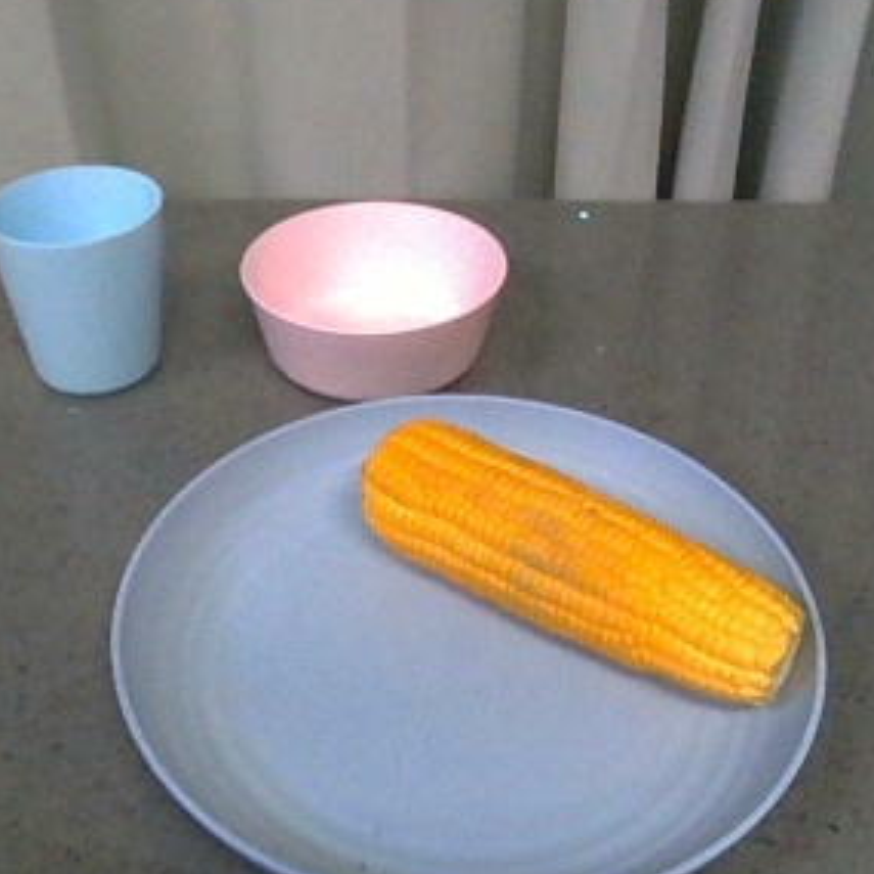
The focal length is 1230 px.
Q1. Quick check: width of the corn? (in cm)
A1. 4.8

